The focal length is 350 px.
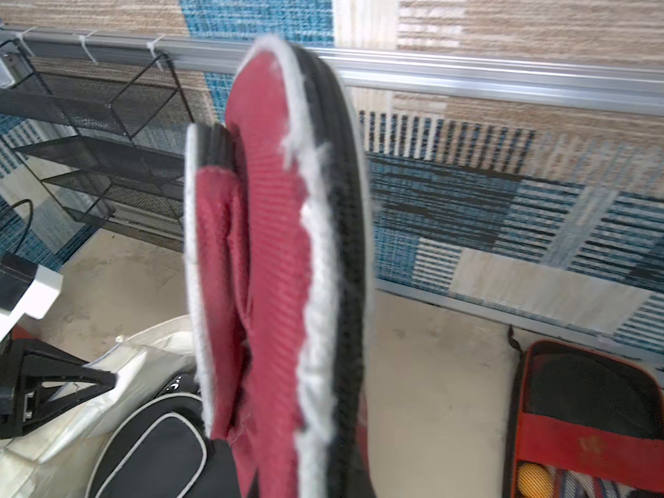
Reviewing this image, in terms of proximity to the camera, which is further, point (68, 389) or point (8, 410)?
point (68, 389)

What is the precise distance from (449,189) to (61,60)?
2.139ft

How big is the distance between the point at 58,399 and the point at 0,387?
0.219 feet

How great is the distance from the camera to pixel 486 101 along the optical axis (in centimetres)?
42.4

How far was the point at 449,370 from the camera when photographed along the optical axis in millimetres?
565

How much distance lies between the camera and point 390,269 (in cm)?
69.0

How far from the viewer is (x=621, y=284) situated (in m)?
0.542

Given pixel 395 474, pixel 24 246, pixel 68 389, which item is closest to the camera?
pixel 68 389

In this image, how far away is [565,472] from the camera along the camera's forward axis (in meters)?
0.454

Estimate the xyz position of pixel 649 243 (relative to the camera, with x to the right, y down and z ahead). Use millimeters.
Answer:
(412, -6, 486)

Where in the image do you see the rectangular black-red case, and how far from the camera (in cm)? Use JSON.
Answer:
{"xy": [589, 442], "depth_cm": 47.4}

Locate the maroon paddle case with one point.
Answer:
[272,271]

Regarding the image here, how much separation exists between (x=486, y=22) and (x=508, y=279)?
0.383m

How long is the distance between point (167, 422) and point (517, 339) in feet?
1.782

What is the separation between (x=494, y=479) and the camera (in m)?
0.474

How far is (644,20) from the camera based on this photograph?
1.083 ft

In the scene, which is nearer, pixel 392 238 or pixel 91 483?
pixel 91 483

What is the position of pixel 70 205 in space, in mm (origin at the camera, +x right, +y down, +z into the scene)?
(-620, -96, 776)

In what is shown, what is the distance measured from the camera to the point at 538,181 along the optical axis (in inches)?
18.79
